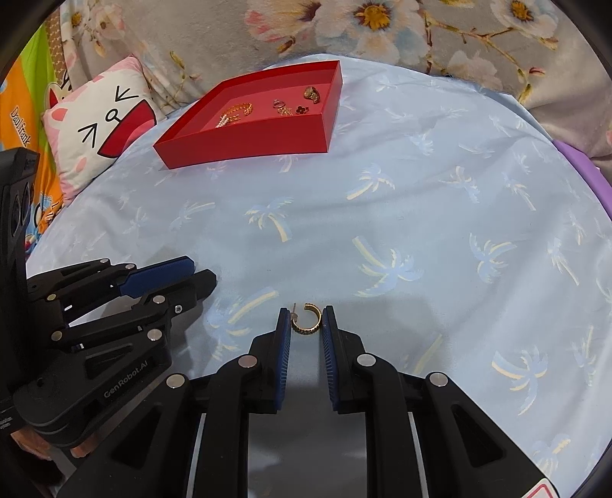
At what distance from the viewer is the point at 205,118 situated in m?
0.35

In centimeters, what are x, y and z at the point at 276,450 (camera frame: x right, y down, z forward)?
(-1.5, 9.5, 8.7)

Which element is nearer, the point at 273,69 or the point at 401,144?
the point at 401,144

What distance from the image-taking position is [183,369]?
0.12 metres

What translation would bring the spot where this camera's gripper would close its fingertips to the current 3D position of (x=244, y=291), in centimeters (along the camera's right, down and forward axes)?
(-4.2, -1.5, 1.8)

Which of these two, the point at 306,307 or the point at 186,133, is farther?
the point at 186,133

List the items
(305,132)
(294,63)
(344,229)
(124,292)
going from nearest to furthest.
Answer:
1. (124,292)
2. (344,229)
3. (305,132)
4. (294,63)

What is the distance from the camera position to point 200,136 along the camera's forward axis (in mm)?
236

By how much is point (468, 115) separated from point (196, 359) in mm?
427

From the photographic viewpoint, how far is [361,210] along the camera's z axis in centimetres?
17.6

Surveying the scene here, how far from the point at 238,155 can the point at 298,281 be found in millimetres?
194

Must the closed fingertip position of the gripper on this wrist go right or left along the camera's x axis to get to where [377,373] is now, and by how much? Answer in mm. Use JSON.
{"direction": "right", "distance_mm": 22}

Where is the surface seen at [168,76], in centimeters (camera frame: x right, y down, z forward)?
(-38.8, -50.3, 42.7)

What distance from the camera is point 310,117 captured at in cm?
20.3

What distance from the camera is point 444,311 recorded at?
0.12 metres

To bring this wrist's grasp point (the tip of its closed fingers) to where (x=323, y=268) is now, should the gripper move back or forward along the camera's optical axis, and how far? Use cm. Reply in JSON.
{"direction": "forward", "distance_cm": 2.1}

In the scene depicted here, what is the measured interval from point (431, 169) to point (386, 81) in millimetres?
242

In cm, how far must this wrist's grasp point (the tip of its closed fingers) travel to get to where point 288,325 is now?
2.2

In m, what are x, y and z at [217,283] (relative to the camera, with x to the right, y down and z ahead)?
(-0.062, 0.018, 0.154)

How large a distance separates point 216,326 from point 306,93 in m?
0.37

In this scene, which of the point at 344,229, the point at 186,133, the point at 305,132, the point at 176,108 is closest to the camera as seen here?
the point at 344,229

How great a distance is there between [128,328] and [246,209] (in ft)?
0.47

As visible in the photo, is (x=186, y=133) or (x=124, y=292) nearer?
(x=124, y=292)

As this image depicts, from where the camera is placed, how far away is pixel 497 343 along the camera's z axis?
9.7cm

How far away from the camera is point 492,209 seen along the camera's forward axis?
15.8 centimetres

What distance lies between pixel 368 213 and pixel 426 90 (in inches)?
11.90

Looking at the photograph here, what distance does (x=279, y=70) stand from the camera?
1.116ft
